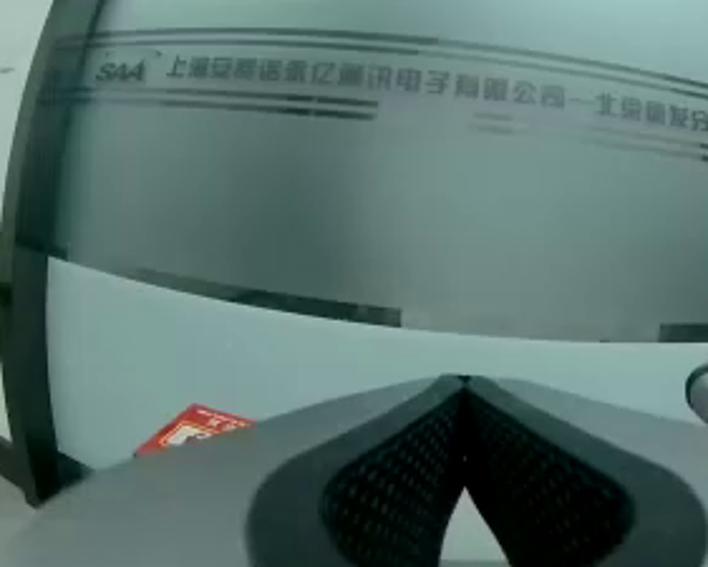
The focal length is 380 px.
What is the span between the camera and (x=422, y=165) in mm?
765

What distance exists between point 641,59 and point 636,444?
97.1 centimetres

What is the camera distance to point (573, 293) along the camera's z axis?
72.6cm

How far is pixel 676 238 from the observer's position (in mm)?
650

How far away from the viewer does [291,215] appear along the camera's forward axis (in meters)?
0.846

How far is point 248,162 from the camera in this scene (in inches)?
33.75

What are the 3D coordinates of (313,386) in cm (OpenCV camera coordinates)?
(-9.2, 23.0, 88.2)

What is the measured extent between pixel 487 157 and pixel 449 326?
37.0 cm

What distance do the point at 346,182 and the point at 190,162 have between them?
39.9cm

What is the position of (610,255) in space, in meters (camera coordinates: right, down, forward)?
(0.543, -0.037, 0.694)

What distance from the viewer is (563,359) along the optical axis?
739 millimetres

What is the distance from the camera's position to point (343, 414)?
9.5 cm

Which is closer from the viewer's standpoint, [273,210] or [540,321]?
[540,321]

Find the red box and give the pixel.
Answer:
(192, 432)

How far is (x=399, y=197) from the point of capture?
78.5 centimetres

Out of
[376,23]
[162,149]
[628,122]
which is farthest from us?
[162,149]

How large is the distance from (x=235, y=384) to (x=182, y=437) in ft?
0.742
